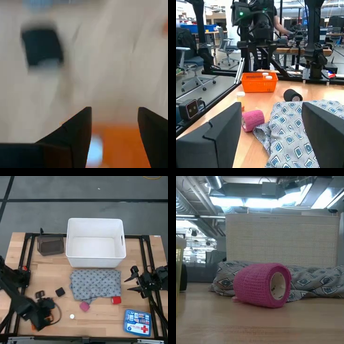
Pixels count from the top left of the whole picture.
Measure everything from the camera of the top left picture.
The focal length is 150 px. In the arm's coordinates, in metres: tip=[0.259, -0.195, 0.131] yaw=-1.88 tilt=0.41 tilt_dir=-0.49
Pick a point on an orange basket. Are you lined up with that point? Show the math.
Orange basket: at (119, 142)
Spot straight below the gripper: (100, 103)
Offset right in the picture: about 0.028 m
Offset up in the picture: about -0.056 m
Picture right, in the arm's axes = (cos(yaw), sin(yaw)) = (cos(-1.88), sin(-1.88)) = (-0.304, -0.953)
Picture up, in the arm's axes = (-sin(yaw), cos(yaw)) = (0.953, -0.304)
Move = offset right * picture right + offset up * picture up = 0.028 * (-0.304, -0.953) + (-0.056) * (0.953, -0.304) = (-0.062, -0.010) m
Goal = tip + move = (0.259, -0.195) + (-0.062, -0.010) = (0.197, -0.205) m
Distance to move = sqrt((-0.062)^2 + (-0.010)^2) = 0.063 m
Lined up (within 0.02 m)? 0.063 >= 0.02, so no
